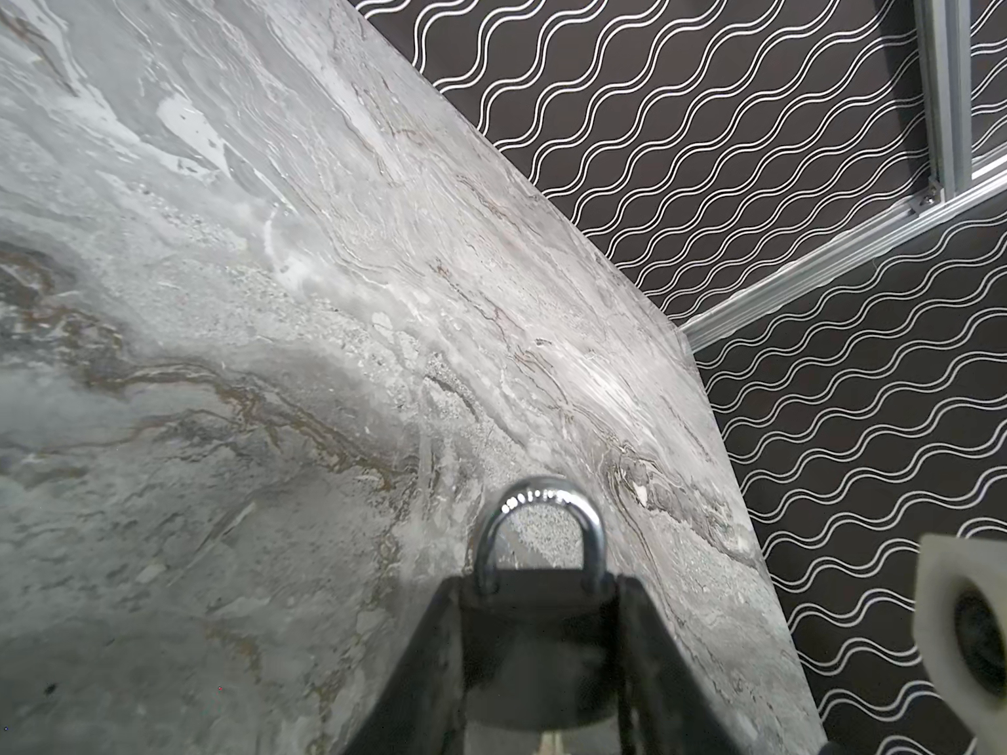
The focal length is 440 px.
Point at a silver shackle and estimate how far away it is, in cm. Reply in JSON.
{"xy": [541, 489], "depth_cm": 8.5}
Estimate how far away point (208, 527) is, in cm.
13.6
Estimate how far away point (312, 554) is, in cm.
15.6
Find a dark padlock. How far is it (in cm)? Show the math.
Pixel: (537, 617)
Edges: (461, 606), (616, 600)
Size in the image = sqrt((616 - 461)**2 + (606 - 600)**2) = 155 px
Actual size ~ 3.0 cm
Depth = focal length * actual size / size in the image = 440 * 3.0 / 155 = 8.5 cm
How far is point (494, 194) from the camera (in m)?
0.40
